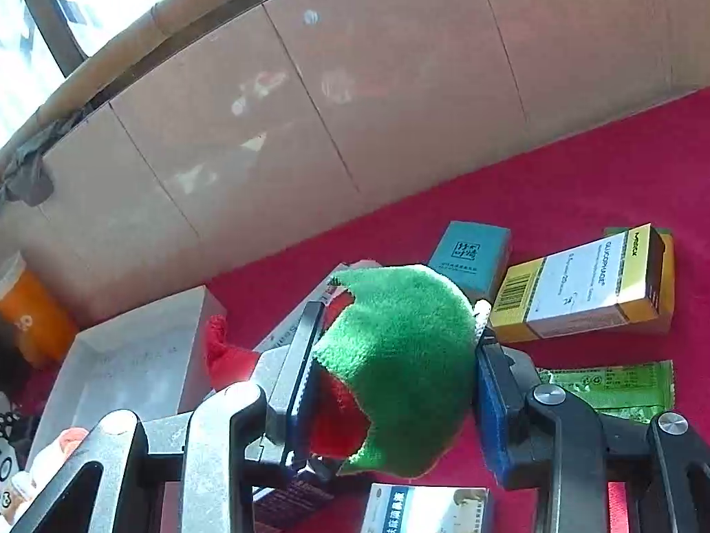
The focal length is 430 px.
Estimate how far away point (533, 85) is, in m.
0.410
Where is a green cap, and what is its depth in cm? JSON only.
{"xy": [398, 364], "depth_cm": 8.9}
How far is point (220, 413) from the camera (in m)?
0.070
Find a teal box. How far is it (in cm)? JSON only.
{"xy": [470, 250], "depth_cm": 31.1}
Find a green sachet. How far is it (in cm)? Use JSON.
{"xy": [611, 385], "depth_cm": 20.5}
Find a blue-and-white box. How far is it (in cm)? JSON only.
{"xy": [429, 519], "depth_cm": 17.6}
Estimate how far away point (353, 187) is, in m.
0.451
